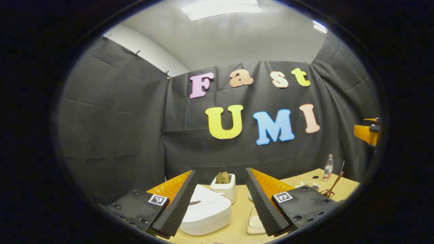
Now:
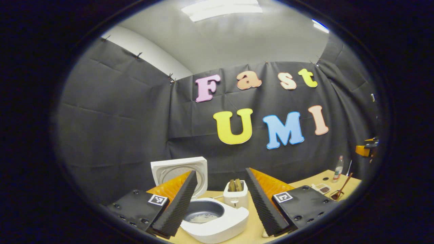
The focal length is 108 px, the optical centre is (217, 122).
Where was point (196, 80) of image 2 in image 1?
[191, 78]
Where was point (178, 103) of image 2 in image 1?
[173, 99]
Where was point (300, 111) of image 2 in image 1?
[291, 109]
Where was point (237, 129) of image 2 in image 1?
[227, 124]
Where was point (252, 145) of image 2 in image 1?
[242, 141]
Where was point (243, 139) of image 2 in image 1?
[233, 134]
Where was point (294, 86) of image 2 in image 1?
[286, 85]
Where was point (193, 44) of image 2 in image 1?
[190, 42]
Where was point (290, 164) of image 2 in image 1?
[279, 160]
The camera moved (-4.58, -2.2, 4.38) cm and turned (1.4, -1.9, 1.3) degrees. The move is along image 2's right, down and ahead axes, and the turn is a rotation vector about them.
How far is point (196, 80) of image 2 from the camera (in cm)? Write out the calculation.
Match in image 1: (191, 78)
Lens distortion: too large to triangulate
Estimated depth ~ 123.9 cm
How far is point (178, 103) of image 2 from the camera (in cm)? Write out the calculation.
Match in image 1: (173, 99)
Lens distortion: too large to triangulate
Estimated depth ~ 120.7 cm
